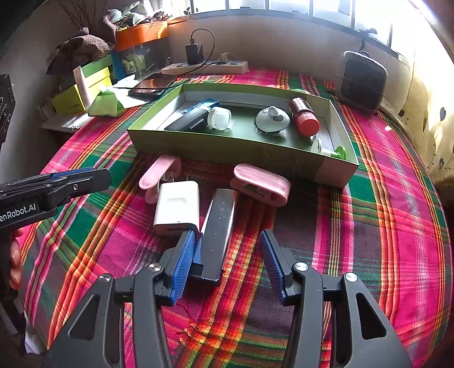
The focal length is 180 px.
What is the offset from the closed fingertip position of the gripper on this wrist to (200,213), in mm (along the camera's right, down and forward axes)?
(-22, -17, 12)

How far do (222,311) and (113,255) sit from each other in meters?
0.098

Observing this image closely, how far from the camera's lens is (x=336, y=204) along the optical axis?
13.8 cm

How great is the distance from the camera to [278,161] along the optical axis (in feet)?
0.484

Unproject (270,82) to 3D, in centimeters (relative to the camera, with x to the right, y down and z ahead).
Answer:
(10.5, -25.0, 34.0)

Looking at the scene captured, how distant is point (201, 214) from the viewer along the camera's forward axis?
0.460 ft

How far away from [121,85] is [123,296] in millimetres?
399

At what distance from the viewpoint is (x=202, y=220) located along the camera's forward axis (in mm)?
137

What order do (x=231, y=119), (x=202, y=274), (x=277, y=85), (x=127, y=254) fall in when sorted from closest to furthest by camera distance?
(x=202, y=274) < (x=127, y=254) < (x=231, y=119) < (x=277, y=85)

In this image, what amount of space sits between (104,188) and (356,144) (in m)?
0.309

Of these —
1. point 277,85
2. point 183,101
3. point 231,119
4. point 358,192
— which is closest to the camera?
point 358,192

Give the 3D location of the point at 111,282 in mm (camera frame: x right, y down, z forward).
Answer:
(-54, 44, 60)

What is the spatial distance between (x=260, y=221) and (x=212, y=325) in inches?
3.39

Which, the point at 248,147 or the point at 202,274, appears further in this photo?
the point at 248,147

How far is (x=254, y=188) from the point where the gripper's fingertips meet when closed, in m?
0.043

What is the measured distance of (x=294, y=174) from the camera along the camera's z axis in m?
0.154

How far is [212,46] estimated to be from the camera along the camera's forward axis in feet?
1.521

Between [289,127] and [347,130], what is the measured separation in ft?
0.365

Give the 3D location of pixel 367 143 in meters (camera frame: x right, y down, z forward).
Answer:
(0.222, -0.074, 0.200)

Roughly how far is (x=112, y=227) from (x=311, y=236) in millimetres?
171

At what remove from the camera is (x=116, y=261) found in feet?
0.372

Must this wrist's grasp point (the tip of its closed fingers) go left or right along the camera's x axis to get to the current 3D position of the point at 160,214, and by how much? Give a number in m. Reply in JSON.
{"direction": "left", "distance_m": 0.048}

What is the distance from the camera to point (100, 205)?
0.148 metres

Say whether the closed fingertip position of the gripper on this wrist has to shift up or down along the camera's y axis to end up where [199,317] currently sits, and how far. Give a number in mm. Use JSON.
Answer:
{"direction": "down", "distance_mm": 47}

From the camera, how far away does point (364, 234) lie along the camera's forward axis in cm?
11.7

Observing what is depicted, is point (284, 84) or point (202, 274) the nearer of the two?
point (202, 274)

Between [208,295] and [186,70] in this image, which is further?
[186,70]
